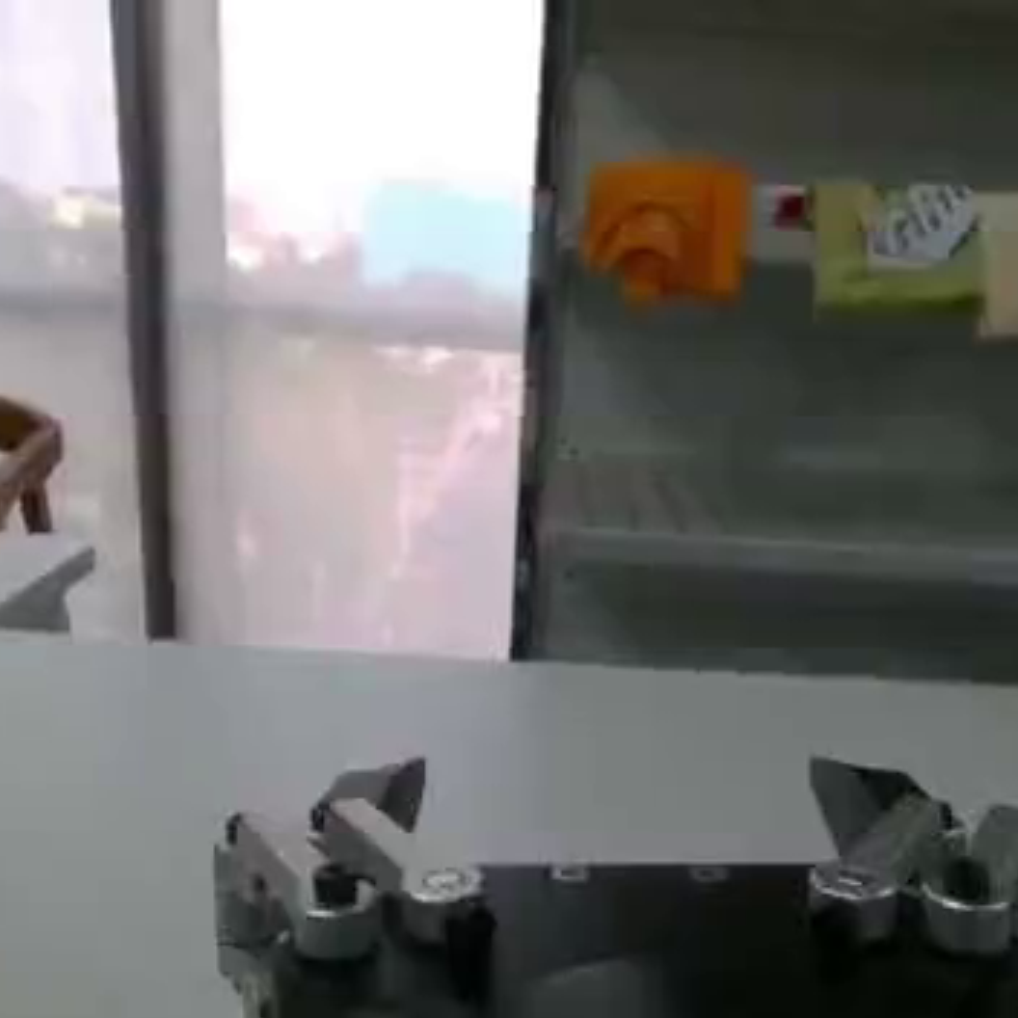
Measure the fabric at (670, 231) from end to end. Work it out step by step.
True size ≈ 18.2 cm
Endpoints: (585, 231), (747, 231)
Apparent size = 747 − 585 = 162 px
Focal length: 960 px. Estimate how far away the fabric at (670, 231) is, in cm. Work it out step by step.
Distance = focal length × true size / apparent size = 960 × 18.2 / 162 = 107.9 cm
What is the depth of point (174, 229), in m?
1.674
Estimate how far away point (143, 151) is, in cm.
162.9
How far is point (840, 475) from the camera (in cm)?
150.2
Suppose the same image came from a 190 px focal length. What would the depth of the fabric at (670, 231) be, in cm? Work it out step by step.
Distance = focal length × true size / apparent size = 190 × 18.2 / 162 = 21.3 cm
